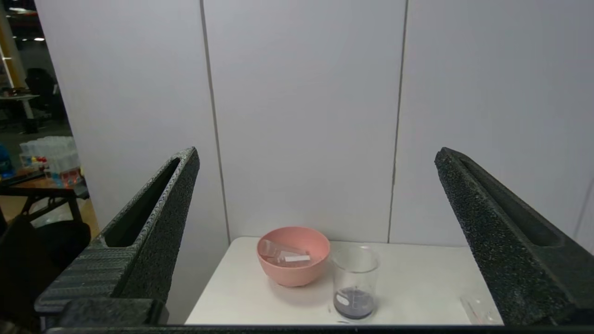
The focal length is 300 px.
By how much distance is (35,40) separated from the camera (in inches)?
108.52

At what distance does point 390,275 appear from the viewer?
62.0cm

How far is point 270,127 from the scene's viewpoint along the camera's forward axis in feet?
2.177

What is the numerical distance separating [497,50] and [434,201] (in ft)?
1.081

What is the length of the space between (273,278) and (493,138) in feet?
1.739

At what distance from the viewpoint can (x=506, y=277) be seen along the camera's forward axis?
0.258 ft

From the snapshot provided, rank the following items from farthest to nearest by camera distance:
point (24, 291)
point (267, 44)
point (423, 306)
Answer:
1. point (24, 291)
2. point (267, 44)
3. point (423, 306)

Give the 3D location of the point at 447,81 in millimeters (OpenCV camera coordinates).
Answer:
(304, -164, 589)

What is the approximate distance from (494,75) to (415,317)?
18.81 inches

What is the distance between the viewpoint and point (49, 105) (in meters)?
2.779

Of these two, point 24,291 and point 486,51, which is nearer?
point 486,51

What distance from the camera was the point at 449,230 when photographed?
0.700 m

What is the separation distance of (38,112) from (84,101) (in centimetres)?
282.0

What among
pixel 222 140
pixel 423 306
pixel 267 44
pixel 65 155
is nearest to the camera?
pixel 423 306

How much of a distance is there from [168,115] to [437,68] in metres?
0.582

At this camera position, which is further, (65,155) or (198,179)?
(65,155)

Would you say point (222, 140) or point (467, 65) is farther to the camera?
point (222, 140)

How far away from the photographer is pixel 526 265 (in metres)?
0.072

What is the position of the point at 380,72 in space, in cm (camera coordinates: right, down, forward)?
(17.3, -18.5, 59.5)

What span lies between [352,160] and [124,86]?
0.539 meters

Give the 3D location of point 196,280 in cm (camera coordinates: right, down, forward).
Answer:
(-28.2, 33.6, 86.3)

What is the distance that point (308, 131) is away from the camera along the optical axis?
2.153ft

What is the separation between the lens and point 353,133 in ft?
2.121
